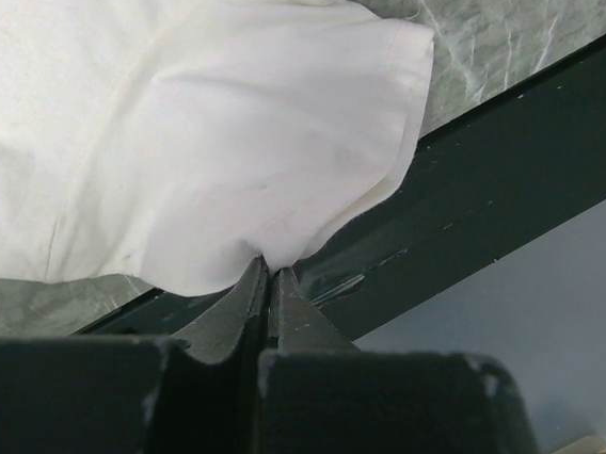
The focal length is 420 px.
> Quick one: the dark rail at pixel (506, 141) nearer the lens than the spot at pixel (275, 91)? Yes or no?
no
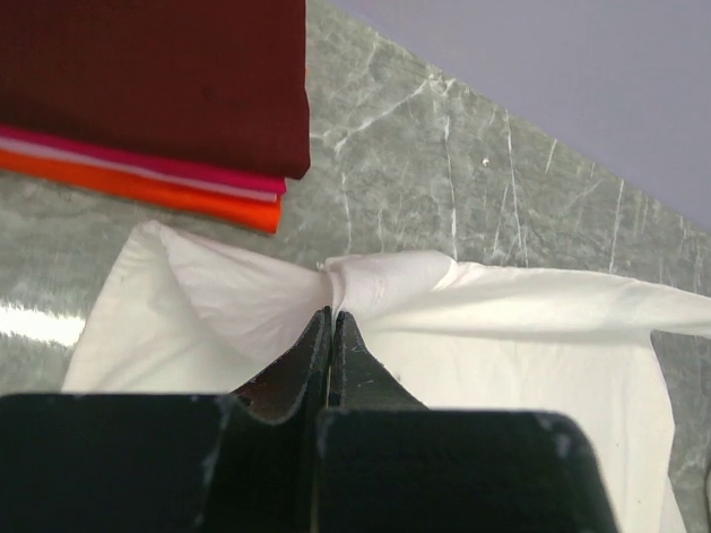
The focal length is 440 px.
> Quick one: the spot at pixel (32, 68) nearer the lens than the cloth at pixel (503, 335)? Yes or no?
yes
